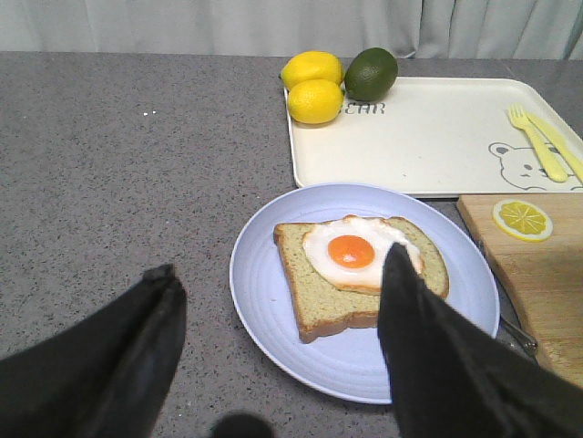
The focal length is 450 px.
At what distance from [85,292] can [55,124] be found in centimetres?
27.9

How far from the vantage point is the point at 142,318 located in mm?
87

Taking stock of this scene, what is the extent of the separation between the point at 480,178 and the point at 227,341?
34.9cm

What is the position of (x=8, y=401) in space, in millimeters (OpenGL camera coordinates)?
(-38, -27, -60)

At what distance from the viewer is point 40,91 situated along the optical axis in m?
0.624

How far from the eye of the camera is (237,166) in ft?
1.726

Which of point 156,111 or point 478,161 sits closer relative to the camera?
point 478,161

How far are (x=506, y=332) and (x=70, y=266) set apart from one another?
1.256 feet

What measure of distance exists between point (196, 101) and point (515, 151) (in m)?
0.428

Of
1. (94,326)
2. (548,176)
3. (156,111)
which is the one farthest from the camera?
(156,111)

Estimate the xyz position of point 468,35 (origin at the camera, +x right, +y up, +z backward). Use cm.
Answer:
(29.5, 27.3, -75.3)

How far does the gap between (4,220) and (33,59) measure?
36.0cm

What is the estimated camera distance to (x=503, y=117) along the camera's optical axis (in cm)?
63.4

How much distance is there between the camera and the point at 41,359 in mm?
70

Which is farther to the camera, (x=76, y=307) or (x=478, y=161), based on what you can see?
(x=478, y=161)

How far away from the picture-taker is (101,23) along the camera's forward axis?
2.258 ft

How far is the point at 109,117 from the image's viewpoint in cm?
58.7

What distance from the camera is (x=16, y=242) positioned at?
0.424 metres

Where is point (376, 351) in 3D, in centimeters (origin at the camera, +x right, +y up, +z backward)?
(6.7, -12.2, -35.7)

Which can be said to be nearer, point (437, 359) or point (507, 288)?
point (437, 359)

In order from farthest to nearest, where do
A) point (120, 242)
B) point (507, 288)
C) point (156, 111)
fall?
1. point (156, 111)
2. point (120, 242)
3. point (507, 288)

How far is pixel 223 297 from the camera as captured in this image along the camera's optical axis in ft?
1.286

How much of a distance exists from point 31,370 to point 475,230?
1.455 ft
